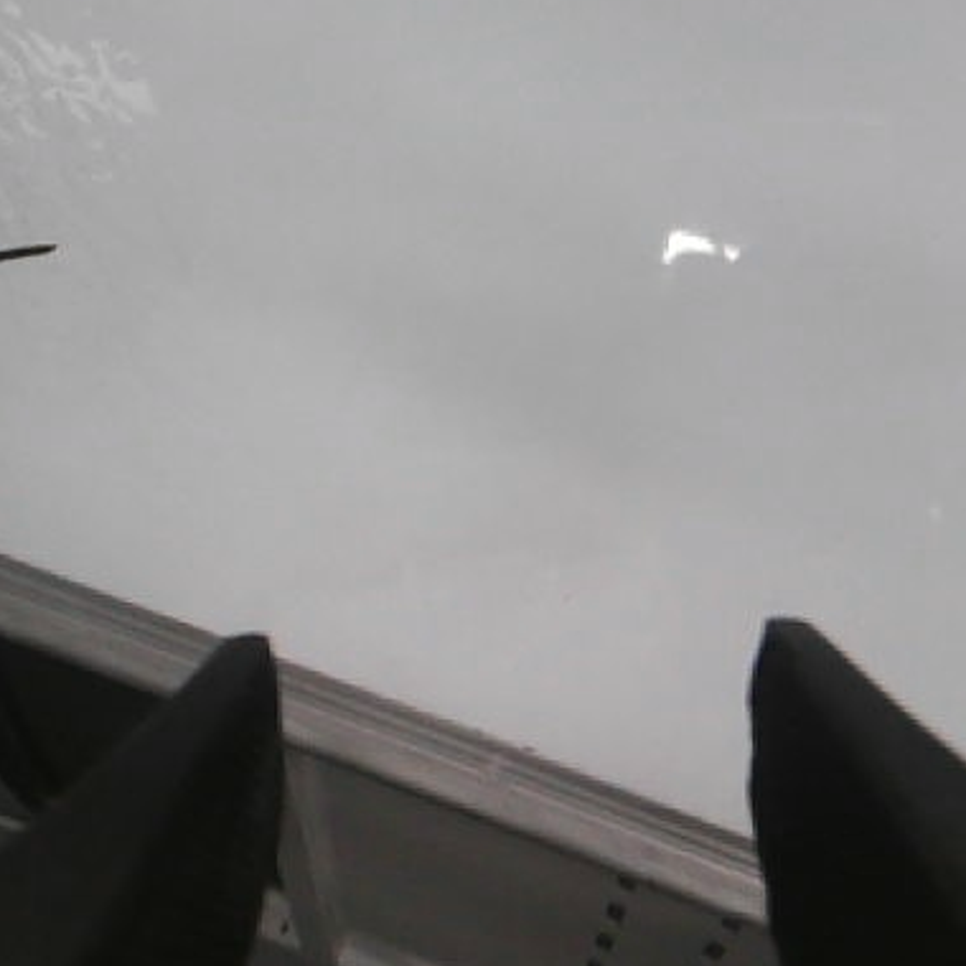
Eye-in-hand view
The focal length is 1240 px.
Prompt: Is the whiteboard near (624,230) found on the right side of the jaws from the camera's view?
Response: yes

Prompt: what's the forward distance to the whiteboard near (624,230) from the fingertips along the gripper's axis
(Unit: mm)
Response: ~167 mm

